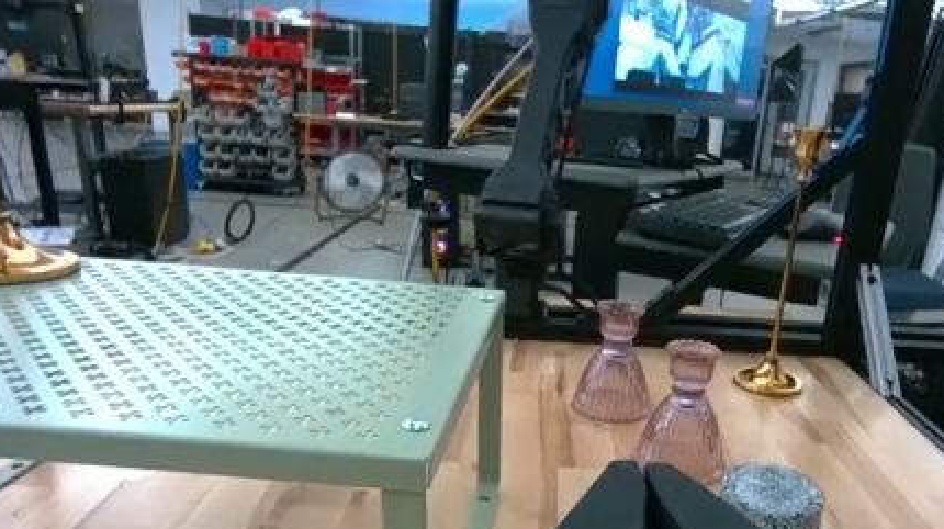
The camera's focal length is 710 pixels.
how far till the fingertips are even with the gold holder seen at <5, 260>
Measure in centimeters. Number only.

27.0

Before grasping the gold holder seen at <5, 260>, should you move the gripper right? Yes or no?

no

